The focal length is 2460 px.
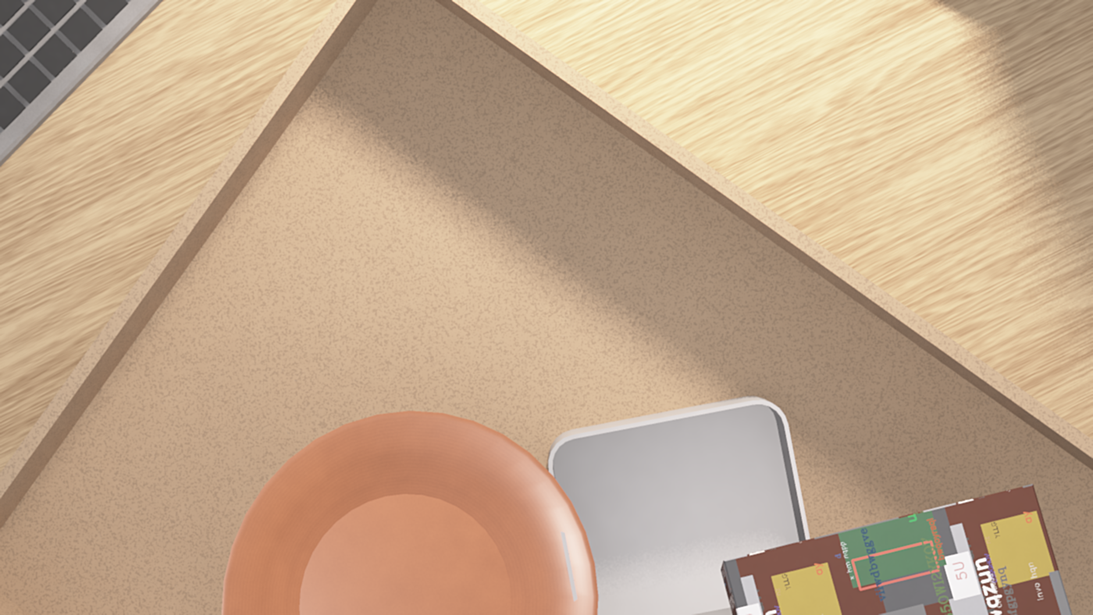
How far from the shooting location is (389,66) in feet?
4.218

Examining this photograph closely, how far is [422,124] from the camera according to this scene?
1286 millimetres

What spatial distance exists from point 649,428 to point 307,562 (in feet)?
0.644

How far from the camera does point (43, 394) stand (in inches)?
50.79

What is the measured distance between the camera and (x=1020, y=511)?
121.0cm

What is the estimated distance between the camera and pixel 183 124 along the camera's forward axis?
128.9 cm

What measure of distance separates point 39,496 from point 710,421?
354mm

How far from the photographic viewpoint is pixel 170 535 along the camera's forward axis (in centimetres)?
128.8

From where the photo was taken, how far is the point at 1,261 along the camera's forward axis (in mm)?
1289

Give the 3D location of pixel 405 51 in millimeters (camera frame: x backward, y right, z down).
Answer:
(-1286, -74, -134)

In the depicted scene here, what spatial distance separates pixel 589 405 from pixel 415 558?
0.129 m

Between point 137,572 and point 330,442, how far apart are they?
15.5 cm

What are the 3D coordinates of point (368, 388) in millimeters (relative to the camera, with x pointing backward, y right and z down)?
(-1287, -94, 42)

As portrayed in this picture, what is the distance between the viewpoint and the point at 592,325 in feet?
4.222

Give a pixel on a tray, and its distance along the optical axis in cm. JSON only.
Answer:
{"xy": [679, 501], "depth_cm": 128.5}
